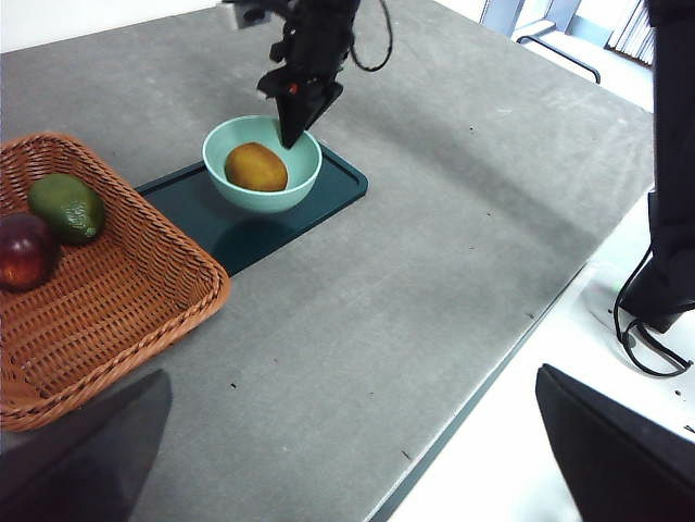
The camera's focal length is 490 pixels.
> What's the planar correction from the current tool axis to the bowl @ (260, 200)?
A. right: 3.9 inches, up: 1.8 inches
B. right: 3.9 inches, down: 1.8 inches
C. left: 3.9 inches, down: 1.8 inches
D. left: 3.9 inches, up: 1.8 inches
C
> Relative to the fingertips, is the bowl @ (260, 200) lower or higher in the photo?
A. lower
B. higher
B
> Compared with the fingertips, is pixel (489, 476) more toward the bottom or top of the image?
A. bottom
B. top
A
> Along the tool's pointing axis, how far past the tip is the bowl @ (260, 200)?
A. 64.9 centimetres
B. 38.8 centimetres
B
